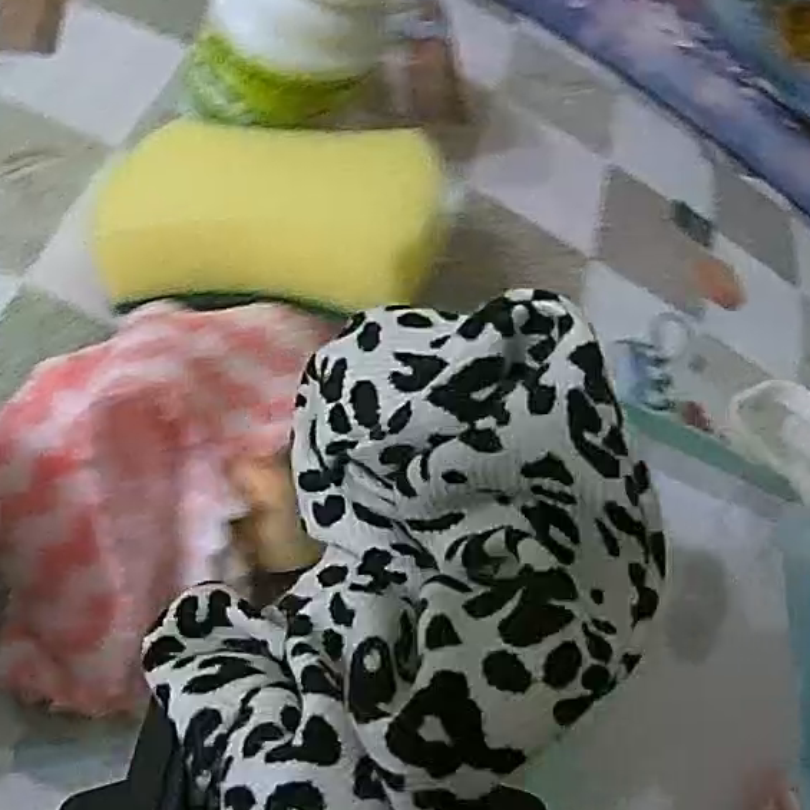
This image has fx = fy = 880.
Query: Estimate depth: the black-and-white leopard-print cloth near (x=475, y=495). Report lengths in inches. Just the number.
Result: 4.1
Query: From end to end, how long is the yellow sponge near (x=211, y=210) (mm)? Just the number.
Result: 97
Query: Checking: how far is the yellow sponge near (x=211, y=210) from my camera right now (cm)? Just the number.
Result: 23.4
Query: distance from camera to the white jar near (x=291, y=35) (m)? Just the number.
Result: 0.244
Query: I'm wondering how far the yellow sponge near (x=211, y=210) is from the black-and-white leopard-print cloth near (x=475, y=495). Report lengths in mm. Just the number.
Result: 158
